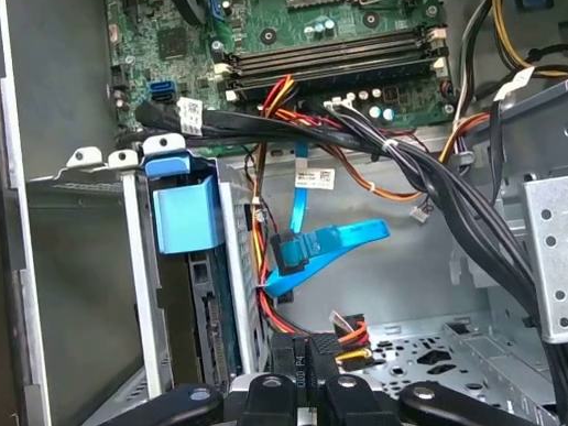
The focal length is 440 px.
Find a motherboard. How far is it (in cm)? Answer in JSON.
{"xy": [226, 4], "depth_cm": 31.2}
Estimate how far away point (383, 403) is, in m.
0.11
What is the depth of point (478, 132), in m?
0.27
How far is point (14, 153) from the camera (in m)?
0.17
